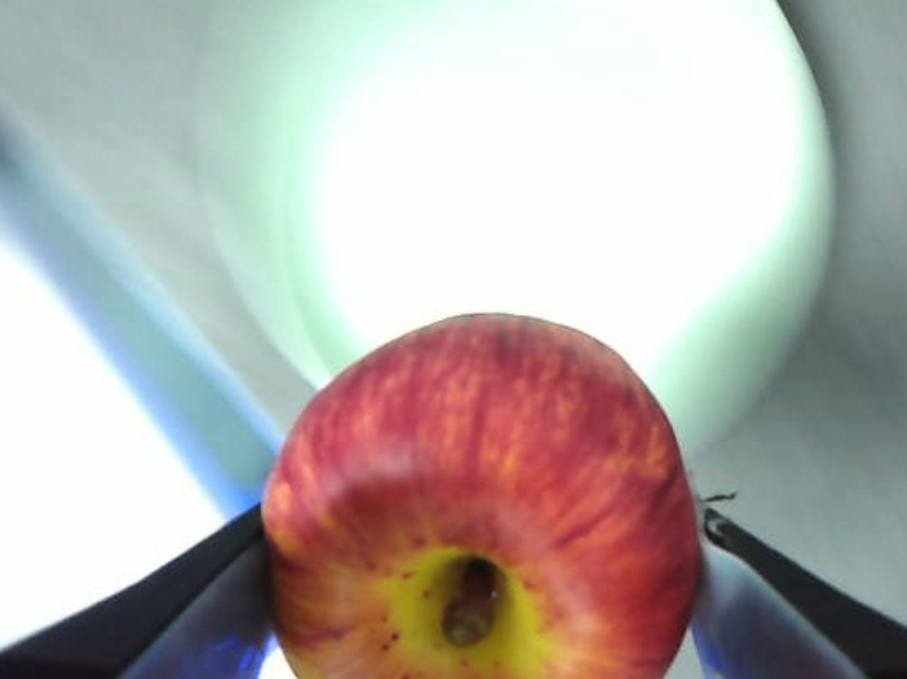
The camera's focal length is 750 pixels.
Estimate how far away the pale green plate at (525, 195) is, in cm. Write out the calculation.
Real size ~ 23.5 cm
Edge pixels: (213, 215), (829, 215)
Size in pixels = 829 - 213 = 616 px
Distance = focal length * real size / size in pixels = 750 * 23.5 / 616 = 28.6 cm
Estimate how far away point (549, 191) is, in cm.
26.9
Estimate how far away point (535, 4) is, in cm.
26.2
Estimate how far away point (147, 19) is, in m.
0.316
